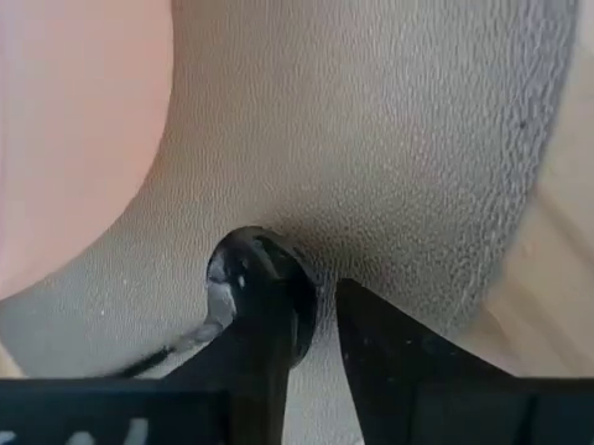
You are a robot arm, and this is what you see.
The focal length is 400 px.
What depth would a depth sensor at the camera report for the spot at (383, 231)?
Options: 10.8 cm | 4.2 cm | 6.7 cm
10.8 cm
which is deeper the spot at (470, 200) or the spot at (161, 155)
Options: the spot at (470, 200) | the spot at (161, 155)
the spot at (161, 155)
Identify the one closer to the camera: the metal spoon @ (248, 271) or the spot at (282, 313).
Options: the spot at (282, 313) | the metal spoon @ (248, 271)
the spot at (282, 313)
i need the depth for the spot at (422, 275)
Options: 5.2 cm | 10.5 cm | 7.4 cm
10.5 cm
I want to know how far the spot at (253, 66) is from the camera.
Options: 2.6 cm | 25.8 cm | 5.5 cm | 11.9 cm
11.9 cm
